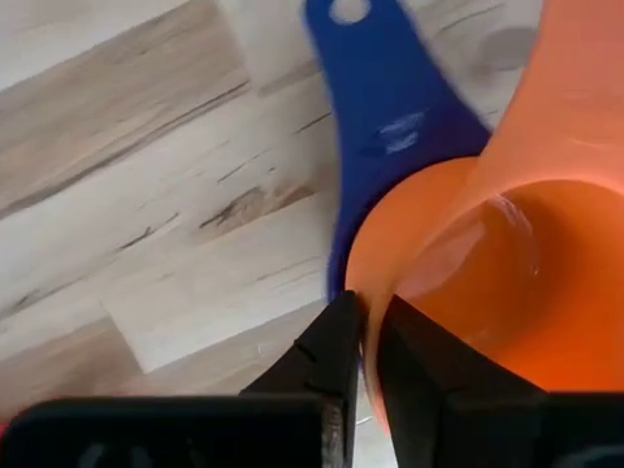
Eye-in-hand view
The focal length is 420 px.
The distance between the lens and point (x=364, y=99) is 16.8 centimetres.
The distance between the lens and the blue handle at pixel (x=380, y=90) is 16.8 centimetres.
The distance between the lens and point (x=181, y=287) is 19.0 centimetres.
